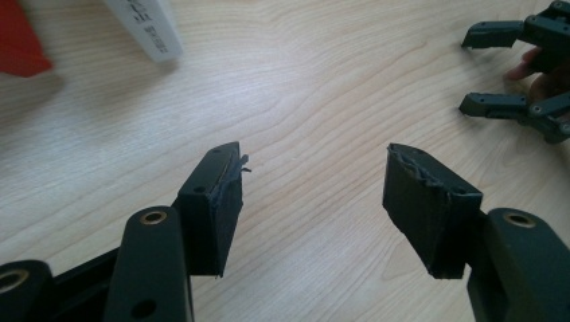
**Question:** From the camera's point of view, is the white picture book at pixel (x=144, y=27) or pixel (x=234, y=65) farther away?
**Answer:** Pixel (x=234, y=65).

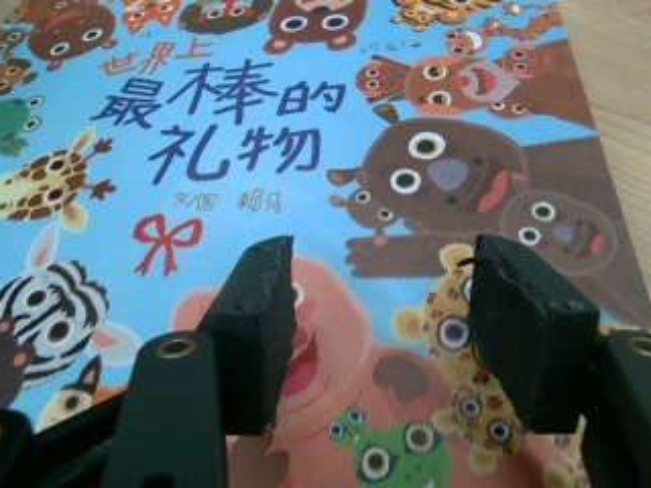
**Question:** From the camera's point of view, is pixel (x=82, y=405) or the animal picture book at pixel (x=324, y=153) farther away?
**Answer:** The animal picture book at pixel (x=324, y=153).

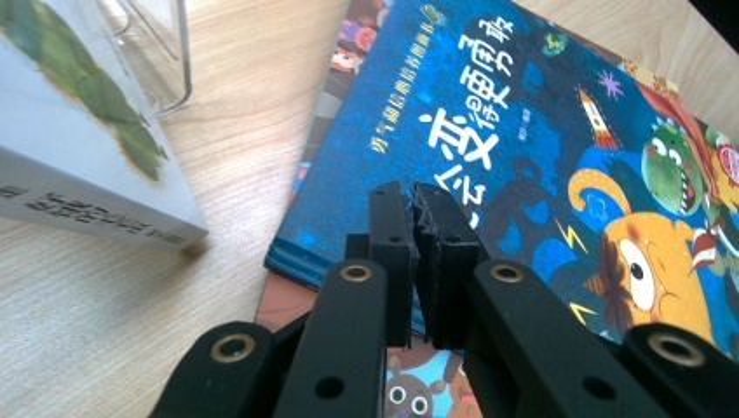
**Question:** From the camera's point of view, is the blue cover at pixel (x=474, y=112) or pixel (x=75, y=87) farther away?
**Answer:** The blue cover at pixel (x=474, y=112).

